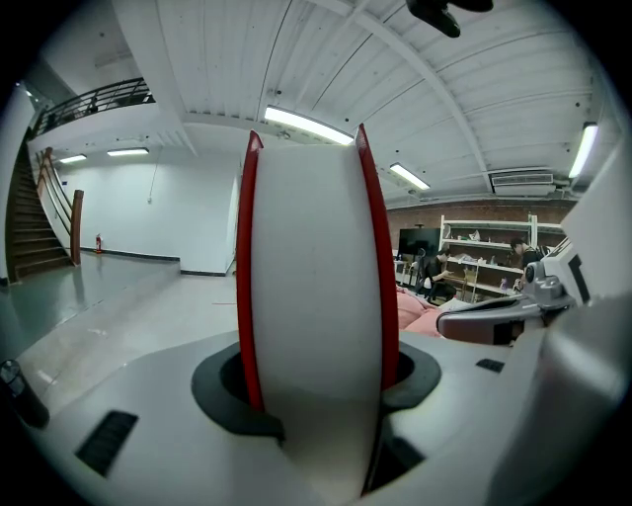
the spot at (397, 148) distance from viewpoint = 2.2 m
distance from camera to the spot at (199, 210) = 2.7 m
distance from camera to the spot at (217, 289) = 2.3 m
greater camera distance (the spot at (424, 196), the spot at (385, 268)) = The spot at (424, 196)
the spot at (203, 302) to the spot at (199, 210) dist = 2.1 m
